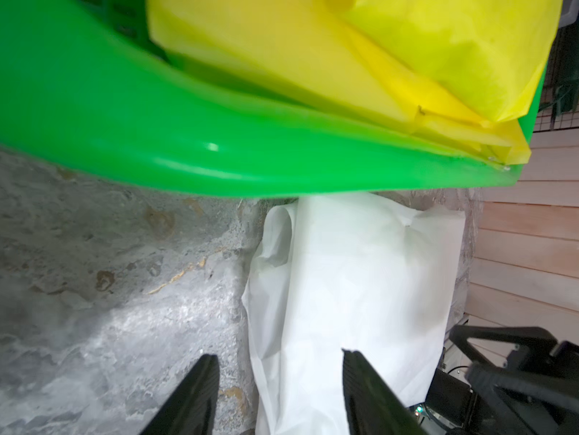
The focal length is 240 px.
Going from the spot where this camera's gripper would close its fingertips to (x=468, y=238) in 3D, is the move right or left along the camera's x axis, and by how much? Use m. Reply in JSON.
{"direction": "right", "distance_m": 0.395}

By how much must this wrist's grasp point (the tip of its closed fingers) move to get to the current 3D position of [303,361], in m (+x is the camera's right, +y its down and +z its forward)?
(0.013, 0.045, 0.078)

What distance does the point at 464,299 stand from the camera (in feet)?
1.949

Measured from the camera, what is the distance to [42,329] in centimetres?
9.5

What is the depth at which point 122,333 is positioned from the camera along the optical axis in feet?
0.373

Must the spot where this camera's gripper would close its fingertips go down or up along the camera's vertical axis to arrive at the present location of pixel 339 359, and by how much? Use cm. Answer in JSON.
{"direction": "down", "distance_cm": 4.7}

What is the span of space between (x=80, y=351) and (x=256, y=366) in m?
0.097

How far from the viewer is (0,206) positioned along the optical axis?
0.274ft

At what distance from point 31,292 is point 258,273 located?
102mm

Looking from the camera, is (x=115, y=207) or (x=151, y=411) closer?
(x=115, y=207)

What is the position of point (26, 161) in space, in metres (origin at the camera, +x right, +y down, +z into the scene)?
(-0.097, -0.019, 0.087)

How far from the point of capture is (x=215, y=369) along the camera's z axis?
88 millimetres

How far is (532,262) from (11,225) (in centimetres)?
81.1

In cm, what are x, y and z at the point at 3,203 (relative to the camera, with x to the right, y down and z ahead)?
(-10.3, -0.5, 8.4)

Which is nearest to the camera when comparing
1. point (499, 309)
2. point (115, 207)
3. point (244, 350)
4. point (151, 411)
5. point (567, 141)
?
point (115, 207)

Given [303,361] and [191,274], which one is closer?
[191,274]

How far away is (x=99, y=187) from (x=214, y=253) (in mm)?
62

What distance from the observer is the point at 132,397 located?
0.394ft

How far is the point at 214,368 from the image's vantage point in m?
0.087

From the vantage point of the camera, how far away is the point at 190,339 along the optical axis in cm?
13.7

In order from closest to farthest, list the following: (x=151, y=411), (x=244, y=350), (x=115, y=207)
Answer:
(x=115, y=207) → (x=151, y=411) → (x=244, y=350)

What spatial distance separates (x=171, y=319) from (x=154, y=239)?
0.042 metres

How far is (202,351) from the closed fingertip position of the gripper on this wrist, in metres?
0.073

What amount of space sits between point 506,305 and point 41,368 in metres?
0.804

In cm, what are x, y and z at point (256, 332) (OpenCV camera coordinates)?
(-2.2, 7.0, 15.7)

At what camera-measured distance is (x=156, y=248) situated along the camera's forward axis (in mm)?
119

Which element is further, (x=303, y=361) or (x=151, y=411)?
(x=303, y=361)
